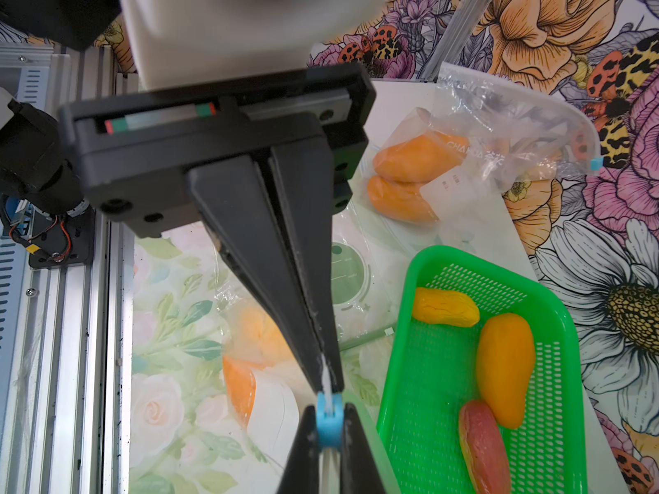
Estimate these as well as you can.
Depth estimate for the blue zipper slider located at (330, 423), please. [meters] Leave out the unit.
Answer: 0.081
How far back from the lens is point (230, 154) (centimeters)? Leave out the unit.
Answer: 8.3
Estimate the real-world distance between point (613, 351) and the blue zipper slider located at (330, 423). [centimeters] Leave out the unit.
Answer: 57.7
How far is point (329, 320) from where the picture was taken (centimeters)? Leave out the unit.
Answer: 9.2
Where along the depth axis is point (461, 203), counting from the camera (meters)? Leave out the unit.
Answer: 0.406
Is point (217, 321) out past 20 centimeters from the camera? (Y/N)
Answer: Y.
